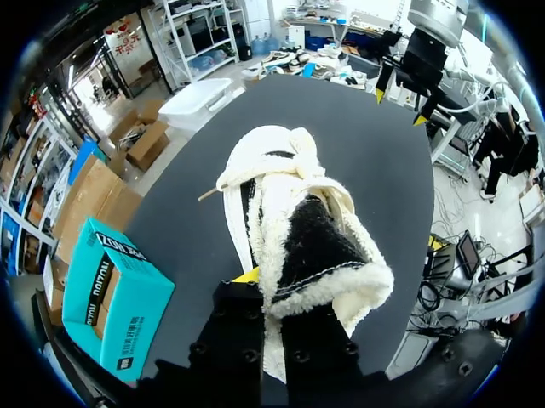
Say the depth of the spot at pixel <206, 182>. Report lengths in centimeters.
I'd say 40.6 cm.

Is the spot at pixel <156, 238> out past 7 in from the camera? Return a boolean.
True

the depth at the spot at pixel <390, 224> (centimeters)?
Close to 30.6 cm.

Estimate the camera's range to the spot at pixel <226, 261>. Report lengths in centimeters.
I'd estimate 31.3 cm.

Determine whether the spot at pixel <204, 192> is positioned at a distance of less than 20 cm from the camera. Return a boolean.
False

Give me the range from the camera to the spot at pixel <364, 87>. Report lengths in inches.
37.1 in from the camera.

